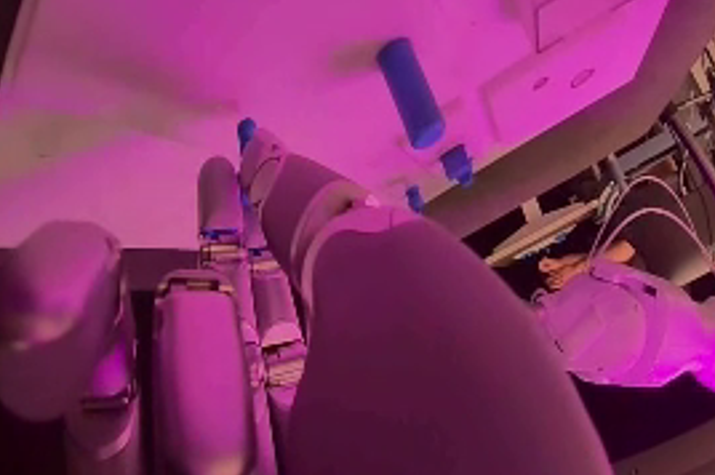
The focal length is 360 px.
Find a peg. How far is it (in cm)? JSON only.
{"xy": [414, 89], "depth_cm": 13.7}
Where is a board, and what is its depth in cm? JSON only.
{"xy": [246, 1], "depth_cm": 11.0}
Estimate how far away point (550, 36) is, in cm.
15.4
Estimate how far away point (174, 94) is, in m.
0.135
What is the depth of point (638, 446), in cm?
263.3
